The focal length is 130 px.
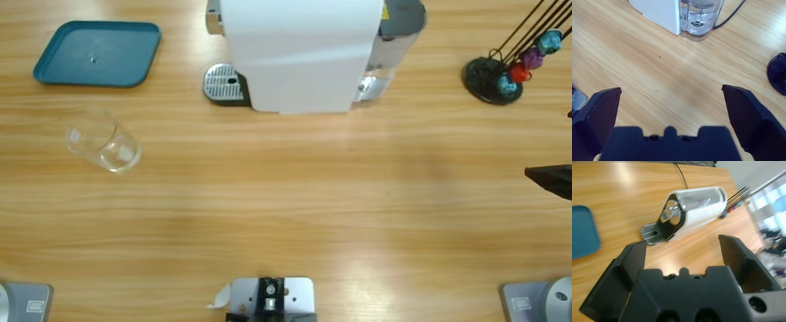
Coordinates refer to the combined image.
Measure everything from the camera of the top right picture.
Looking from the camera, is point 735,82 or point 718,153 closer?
point 718,153

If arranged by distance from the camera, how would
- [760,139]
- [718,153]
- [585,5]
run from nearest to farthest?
1. [718,153]
2. [760,139]
3. [585,5]

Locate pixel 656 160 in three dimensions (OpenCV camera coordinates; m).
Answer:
(-0.008, 0.028, 0.044)

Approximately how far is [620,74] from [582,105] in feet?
0.392

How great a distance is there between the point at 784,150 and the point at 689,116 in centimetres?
25.0

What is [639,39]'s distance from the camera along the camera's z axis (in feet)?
1.229

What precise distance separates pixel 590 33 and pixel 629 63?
0.159 metres

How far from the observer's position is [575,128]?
6.3cm

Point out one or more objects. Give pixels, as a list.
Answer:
- black cable [742,3]
- clear water tank [702,7]

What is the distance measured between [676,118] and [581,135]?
249 millimetres

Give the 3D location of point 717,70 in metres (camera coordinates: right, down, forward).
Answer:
(0.093, -0.025, 0.340)

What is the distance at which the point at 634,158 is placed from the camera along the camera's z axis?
0.044 metres

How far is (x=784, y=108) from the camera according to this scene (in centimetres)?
30.6

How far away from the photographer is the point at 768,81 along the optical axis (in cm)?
32.8

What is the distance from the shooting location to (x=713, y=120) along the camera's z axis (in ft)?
0.988

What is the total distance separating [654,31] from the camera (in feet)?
1.250

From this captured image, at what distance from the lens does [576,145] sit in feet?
0.204

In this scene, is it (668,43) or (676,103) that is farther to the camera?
(668,43)
